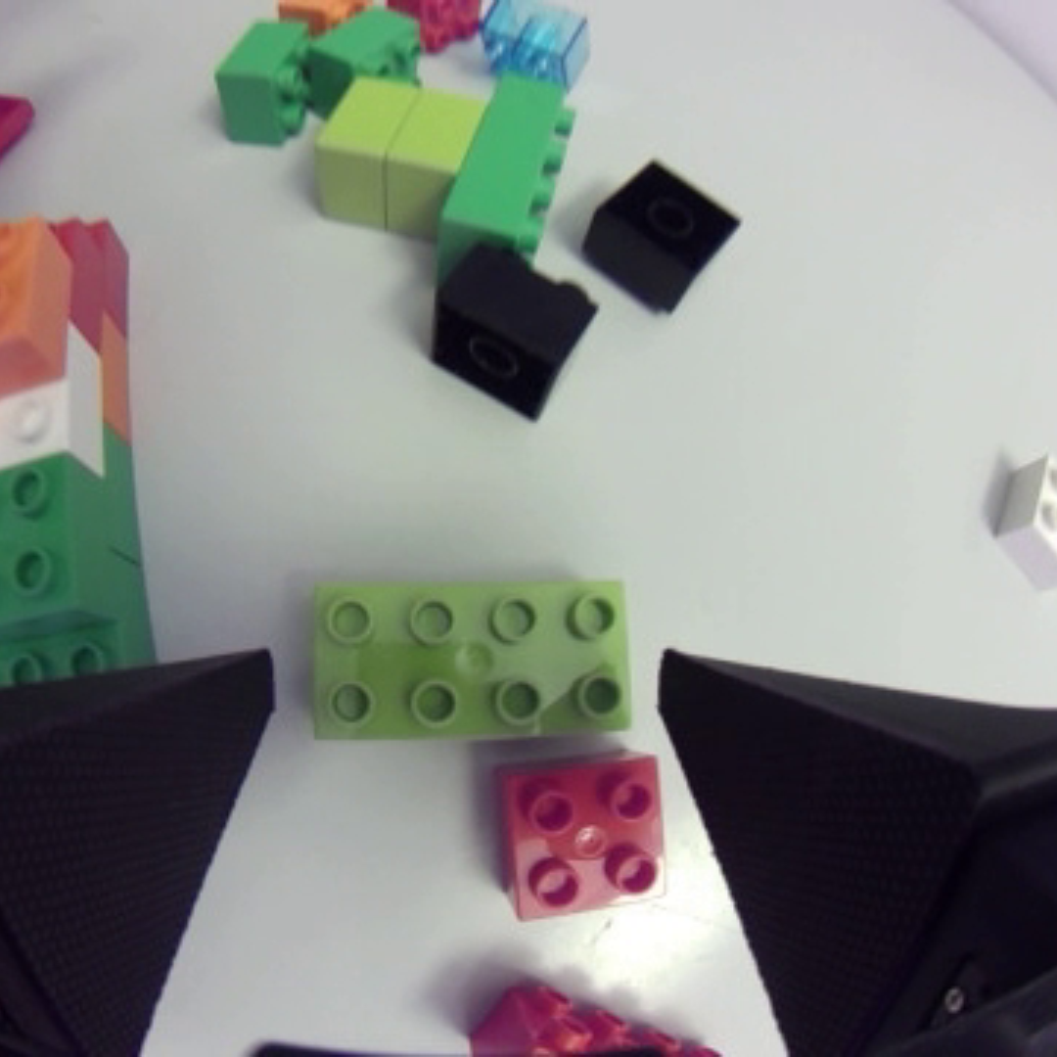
To grasp the loose lime-green two-by-four brick at 468,635, what opening width is needed? A rough figure will do. Write numbers in words.

Three centimetres.

Can u tell how long the loose lime-green two-by-four brick at 468,635 is
A rough figure will do. Write numbers in words.

Six centimetres.

What is the distance between the camera and the small dark-red brick at 582,832? A rough figure will do. Write numbers in words.

Twelve centimetres.

Any idea how far the small white brick at 1052,521 is from the small dark-red brick at 582,832? A rough figure will do. Write numbers in words.

Seventeen centimetres.

Seen from the camera, which is farther off, the loose lime-green two-by-four brick at 468,635 or the small white brick at 1052,521?

The small white brick.

